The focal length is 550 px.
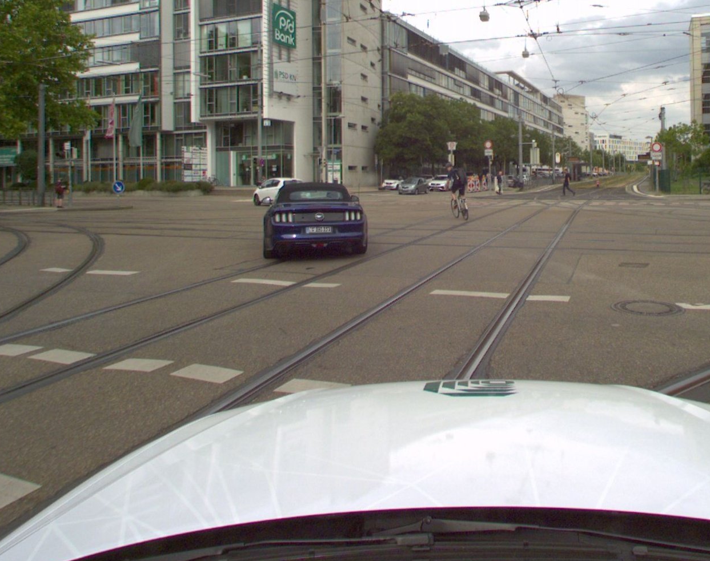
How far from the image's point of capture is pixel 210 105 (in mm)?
57026

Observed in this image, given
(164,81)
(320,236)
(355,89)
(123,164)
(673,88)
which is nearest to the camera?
(320,236)

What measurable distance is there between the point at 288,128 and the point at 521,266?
4999 centimetres

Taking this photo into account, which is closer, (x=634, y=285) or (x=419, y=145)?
(x=634, y=285)

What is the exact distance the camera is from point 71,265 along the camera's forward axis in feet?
36.7

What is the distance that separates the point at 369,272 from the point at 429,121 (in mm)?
50393

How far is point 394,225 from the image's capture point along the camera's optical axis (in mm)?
16765

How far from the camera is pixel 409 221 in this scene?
59.4 ft

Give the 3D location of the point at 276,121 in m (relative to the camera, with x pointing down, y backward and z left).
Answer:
(-15.59, -55.68, 7.54)

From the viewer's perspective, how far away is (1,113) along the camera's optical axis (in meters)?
32.4

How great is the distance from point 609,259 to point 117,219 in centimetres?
1941

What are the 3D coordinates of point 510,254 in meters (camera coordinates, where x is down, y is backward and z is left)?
(-0.43, -10.05, -2.91)

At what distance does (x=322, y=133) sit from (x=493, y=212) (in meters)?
36.9

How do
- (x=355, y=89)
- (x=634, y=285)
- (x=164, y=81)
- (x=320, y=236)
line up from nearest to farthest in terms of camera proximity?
1. (x=634, y=285)
2. (x=320, y=236)
3. (x=355, y=89)
4. (x=164, y=81)

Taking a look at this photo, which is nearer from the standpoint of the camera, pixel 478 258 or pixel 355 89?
pixel 478 258

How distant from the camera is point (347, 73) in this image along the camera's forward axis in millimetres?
54046

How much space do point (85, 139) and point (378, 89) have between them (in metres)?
33.1

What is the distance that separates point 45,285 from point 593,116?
121 ft

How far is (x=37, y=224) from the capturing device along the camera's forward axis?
21.5 metres

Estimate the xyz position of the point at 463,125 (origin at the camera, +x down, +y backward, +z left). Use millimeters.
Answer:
(-18715, -65876, -13473)

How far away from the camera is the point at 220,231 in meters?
17.1

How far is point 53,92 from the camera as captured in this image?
34.3 meters
